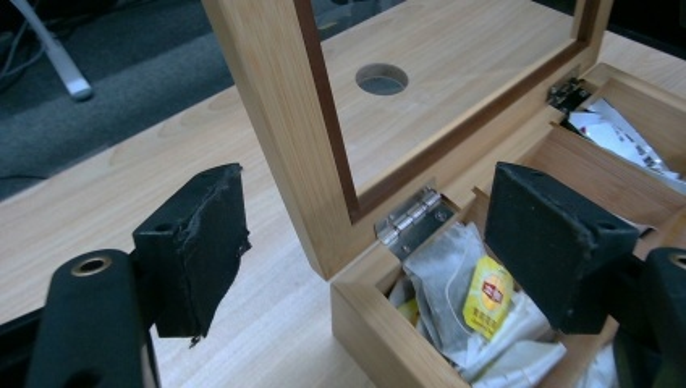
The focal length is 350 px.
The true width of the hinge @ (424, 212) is 0.02 metres.
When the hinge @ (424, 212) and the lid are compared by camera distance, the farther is the hinge.
